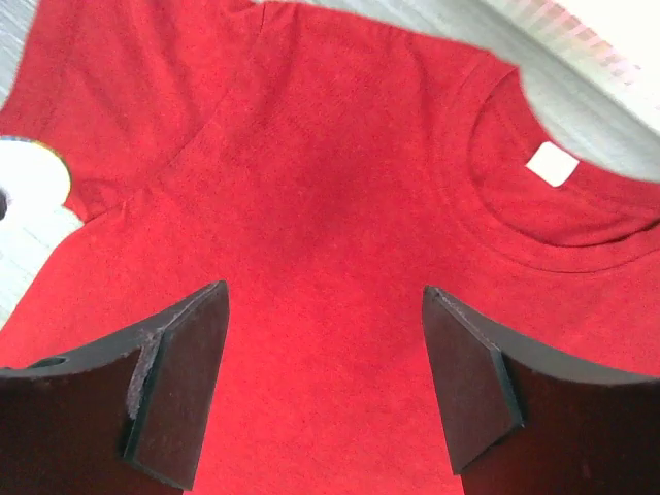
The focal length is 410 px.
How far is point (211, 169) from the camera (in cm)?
28.7
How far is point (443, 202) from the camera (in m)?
0.28
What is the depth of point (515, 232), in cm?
28.1
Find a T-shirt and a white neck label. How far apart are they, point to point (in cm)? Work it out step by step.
T-shirt: pixel (324, 160), depth ≈ 28.5 cm
White neck label: pixel (551, 162), depth ≈ 27.6 cm
Gap across the image ≈ 15.6 cm
Depth gap = 28.5 - 27.6 = 0.9 cm
Distance = sqrt(gap across the image^2 + depth gap^2) = sqrt(15.6^2 + 0.9^2) = 15.6 cm
